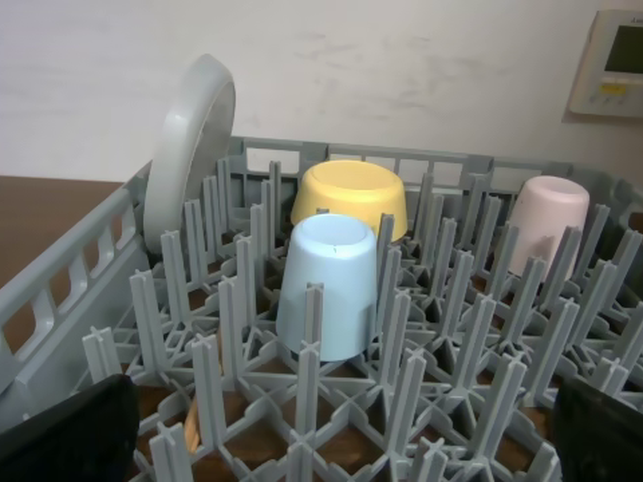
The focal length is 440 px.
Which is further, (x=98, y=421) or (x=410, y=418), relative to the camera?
(x=410, y=418)

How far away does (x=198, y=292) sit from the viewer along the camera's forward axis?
0.40 meters

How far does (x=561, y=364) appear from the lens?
0.32 m

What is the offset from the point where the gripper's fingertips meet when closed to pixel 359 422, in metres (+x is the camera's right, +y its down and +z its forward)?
(0.020, 0.082, 0.183)

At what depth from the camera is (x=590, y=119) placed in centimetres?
59.8

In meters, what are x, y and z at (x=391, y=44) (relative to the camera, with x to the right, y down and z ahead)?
(0.090, -0.249, 0.545)

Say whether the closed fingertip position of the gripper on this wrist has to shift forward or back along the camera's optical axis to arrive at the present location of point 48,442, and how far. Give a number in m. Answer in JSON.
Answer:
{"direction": "back", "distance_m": 0.025}

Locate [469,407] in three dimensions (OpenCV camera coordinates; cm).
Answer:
(10.0, 11.2, 28.7)

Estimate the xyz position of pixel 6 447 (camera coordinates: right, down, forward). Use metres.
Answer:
(-0.045, 0.030, 0.065)

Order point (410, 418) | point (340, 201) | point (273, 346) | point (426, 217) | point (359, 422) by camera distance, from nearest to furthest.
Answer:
1. point (410, 418)
2. point (359, 422)
3. point (273, 346)
4. point (340, 201)
5. point (426, 217)

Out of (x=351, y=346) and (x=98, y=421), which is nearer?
(x=98, y=421)

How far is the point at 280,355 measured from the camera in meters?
0.32

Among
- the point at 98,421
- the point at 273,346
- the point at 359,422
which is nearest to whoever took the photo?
the point at 98,421

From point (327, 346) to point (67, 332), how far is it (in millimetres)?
164

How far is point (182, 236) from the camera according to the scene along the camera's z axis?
1.235 ft

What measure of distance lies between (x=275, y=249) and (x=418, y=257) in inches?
5.95

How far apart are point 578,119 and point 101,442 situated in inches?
27.14

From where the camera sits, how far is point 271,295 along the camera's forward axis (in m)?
0.39

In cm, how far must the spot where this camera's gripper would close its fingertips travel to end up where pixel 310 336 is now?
19.6

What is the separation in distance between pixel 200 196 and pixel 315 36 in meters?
0.26

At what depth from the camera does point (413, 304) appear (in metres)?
0.38

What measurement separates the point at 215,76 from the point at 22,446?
334 mm

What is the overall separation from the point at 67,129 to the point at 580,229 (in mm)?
620

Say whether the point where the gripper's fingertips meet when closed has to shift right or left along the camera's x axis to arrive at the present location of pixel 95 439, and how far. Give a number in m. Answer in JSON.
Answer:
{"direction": "left", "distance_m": 0.046}

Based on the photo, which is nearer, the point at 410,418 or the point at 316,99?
the point at 410,418

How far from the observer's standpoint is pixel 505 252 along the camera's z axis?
37.6 centimetres

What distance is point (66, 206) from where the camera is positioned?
1.790 feet
